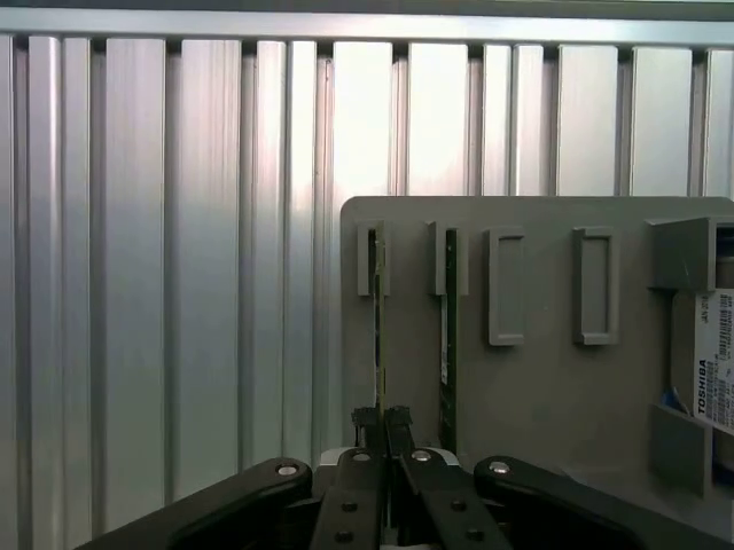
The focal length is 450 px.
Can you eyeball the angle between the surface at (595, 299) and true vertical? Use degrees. 86
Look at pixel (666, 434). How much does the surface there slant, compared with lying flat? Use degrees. 87
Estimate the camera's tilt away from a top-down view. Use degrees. 0
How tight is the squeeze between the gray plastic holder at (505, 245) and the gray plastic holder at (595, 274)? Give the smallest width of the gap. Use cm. 2.5
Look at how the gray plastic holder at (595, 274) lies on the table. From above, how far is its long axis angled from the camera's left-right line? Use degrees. 89
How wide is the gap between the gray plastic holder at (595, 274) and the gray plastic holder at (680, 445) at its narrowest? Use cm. 4.0
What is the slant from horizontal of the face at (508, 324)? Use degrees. 6
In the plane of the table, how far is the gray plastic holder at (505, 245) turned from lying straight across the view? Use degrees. 89
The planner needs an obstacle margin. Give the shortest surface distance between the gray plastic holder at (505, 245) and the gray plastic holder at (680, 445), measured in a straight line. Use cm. 7.7
